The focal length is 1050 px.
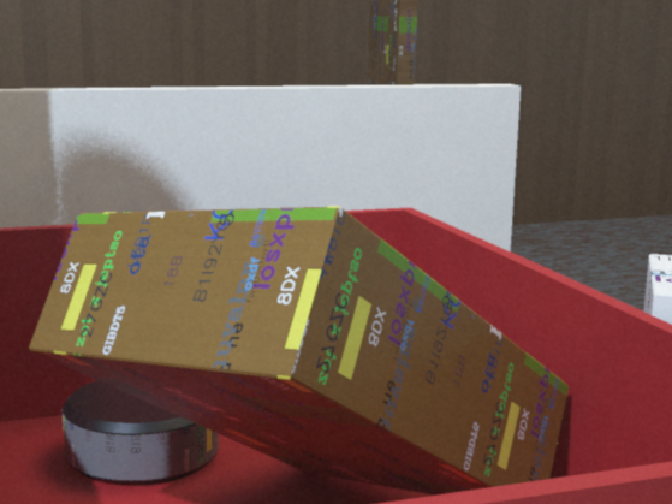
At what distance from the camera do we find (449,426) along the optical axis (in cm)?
41.7

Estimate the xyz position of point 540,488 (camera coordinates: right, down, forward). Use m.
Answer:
(0.056, 0.065, 0.288)

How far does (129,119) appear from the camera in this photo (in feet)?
2.488

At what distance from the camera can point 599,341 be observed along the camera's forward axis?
482mm

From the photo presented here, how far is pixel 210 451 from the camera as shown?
567mm

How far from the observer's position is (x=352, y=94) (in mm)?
808

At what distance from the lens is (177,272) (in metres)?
0.396

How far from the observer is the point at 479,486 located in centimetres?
44.9

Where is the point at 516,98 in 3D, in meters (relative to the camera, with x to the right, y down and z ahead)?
(0.145, -0.124, 0.853)

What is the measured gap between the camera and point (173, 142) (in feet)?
2.534

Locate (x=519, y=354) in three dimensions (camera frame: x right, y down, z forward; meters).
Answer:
(0.081, 0.045, 0.461)

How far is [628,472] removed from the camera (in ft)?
0.984
